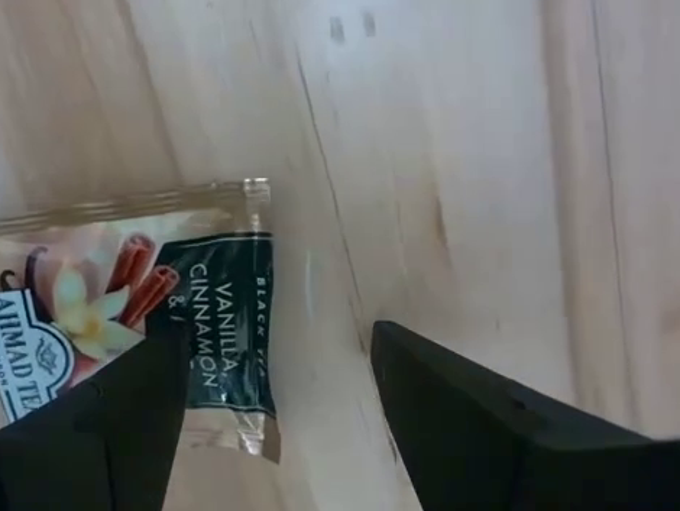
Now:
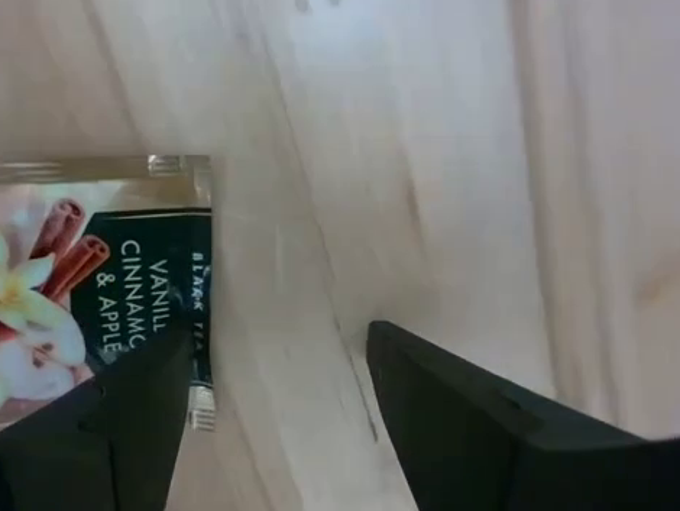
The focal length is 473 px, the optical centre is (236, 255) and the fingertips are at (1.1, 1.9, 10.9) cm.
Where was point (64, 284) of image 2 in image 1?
[139, 312]
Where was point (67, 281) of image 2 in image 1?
[141, 309]
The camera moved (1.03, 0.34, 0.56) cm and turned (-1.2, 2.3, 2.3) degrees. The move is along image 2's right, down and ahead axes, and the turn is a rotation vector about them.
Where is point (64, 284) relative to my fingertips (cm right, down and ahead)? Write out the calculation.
In image 1: (139, 312)
Lens distortion: small
With the camera's turn undone = (139, 312) rotated by (1.2, -2.3, -2.3) degrees = (121, 307)
Disparity in x = 121 − 64 = 57 px
Pixels from centre = 121 − 236 = -115 px
Depth = (focal length × move right − pixels from centre × move ahead) ÷ disparity = (473 × 1.03 − (-115) × 0.56) ÷ 57 = (487.19 − (-64.4)) ÷ 57 = 551.59 ÷ 57 = 9.7 cm
Right of the camera = (x − centre x) × depth ÷ focal length = (64 − 236) × 9.7 ÷ 473 = -3.5 cm
Down from the camera = (y − centre y) × depth ÷ focal length = (284 − 255) × 9.7 ÷ 473 = 0.6 cm
From the fingertips = (right, down, depth) − fingertips = (-3.5, 0.6, 9.7) − (1.1, 1.9, 10.9) = (-4.6, -1.3, -1.2) cm
Would the fingertips close on that exact spot? maybe
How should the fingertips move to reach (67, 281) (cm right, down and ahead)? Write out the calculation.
In image 1: (141, 309)
Lens distortion: small
With the camera's turn undone = (141, 309) rotated by (1.2, -2.3, -2.3) degrees = (123, 304)
Disparity in x = 123 − 67 = 56 px
Pixels from centre = 123 − 236 = -113 px
Depth = (focal length × move right − pixels from centre × move ahead) ÷ disparity = (473 × 1.03 − (-113) × 0.56) ÷ 56 = (487.19 − (-63.28)) ÷ 56 = 550.47 ÷ 56 = 9.8 cm
Right of the camera = (x − centre x) × depth ÷ focal length = (67 − 236) × 9.8 ÷ 473 = -3.5 cm
Down from the camera = (y − centre y) × depth ÷ focal length = (281 − 255) × 9.8 ÷ 473 = 0.5 cm
From the fingertips = (right, down, depth) − fingertips = (-3.5, 0.5, 9.8) − (1.1, 1.9, 10.9) = (-4.6, -1.4, -1.1) cm
Would the fingertips close on that exact spot? maybe
